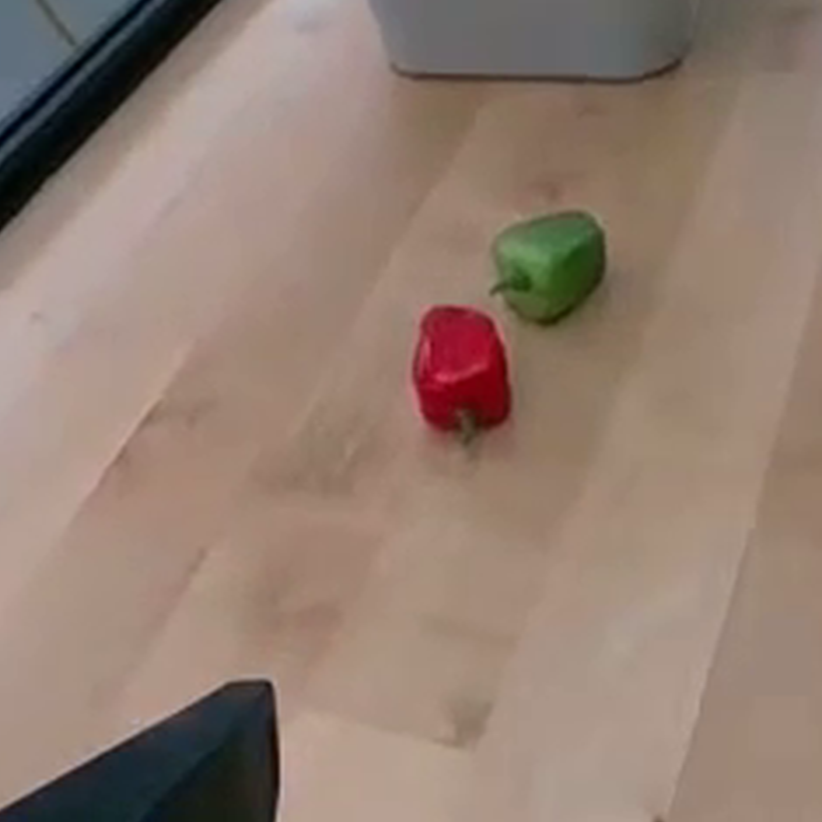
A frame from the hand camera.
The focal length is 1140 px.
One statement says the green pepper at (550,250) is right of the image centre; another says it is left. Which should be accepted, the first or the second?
the first

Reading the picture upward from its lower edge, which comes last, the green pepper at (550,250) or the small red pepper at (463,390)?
the green pepper

